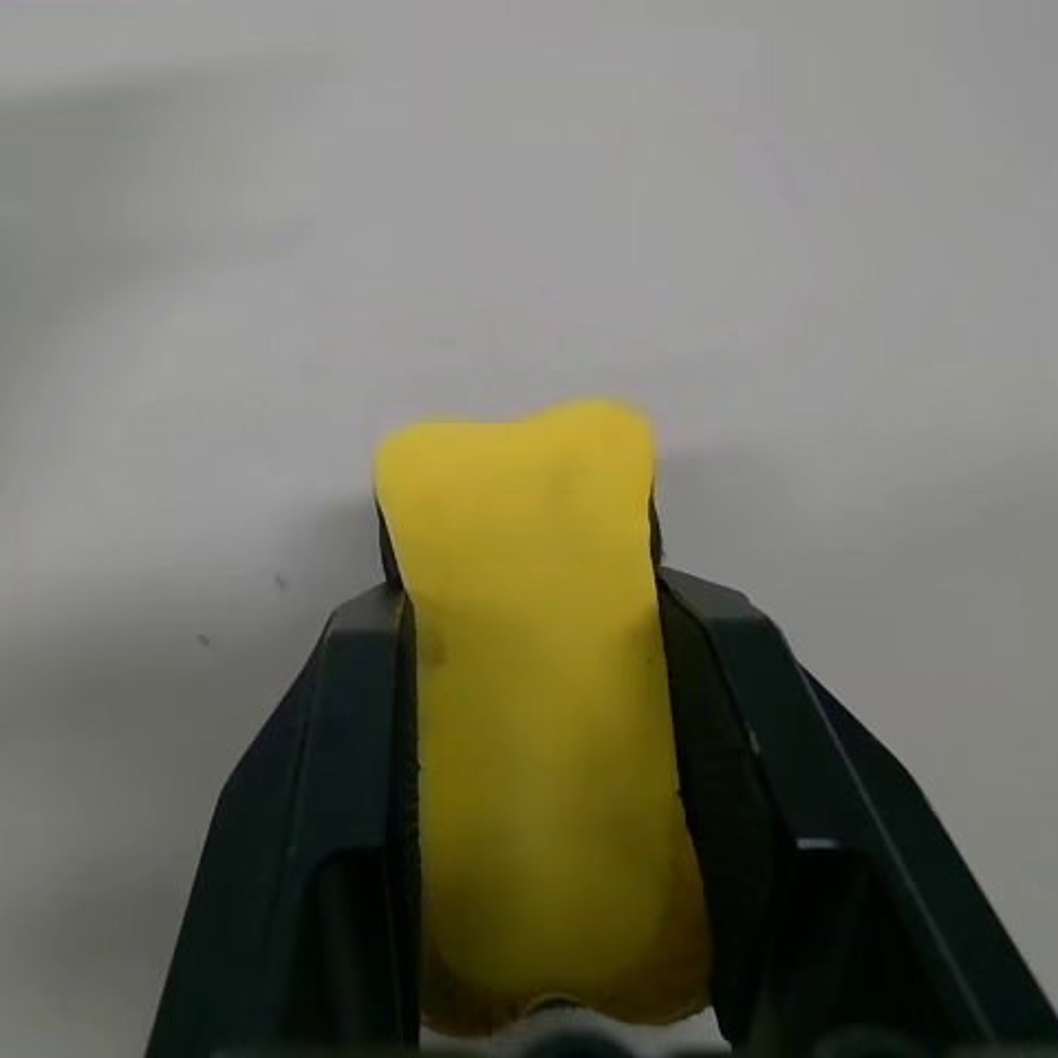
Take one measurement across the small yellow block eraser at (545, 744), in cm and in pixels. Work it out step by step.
Actual size: about 6.4 cm
Edges: (517, 419), (568, 999)
Size in pixels = sqrt((568 - 517)^2 + (999 - 419)^2) = 582 px
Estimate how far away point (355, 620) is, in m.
0.083
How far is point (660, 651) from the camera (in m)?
0.090
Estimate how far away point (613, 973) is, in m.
0.076
